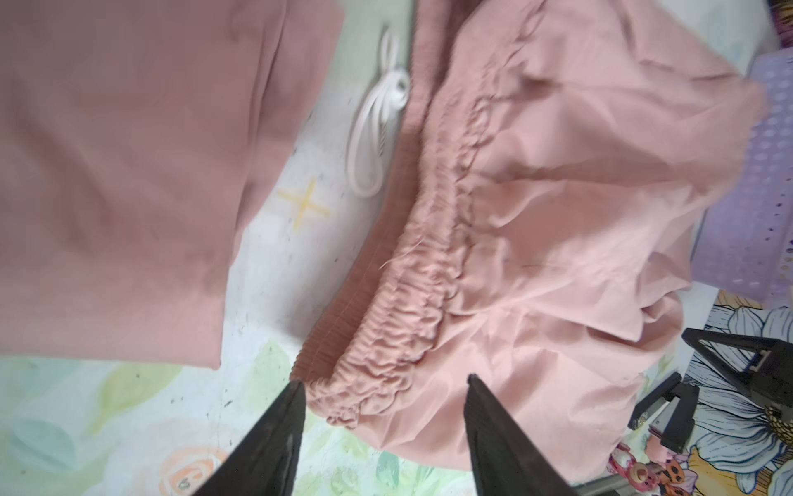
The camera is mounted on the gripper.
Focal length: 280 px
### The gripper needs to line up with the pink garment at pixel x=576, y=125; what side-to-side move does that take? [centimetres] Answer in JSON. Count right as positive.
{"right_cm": 14.7}

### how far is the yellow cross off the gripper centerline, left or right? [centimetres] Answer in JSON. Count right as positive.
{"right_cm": -4.8}

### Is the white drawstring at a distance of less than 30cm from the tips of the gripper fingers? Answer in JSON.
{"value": true}

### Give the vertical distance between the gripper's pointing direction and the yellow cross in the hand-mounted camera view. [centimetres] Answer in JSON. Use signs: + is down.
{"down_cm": -3.0}

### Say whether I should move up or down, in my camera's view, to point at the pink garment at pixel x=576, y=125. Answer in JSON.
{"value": "up"}

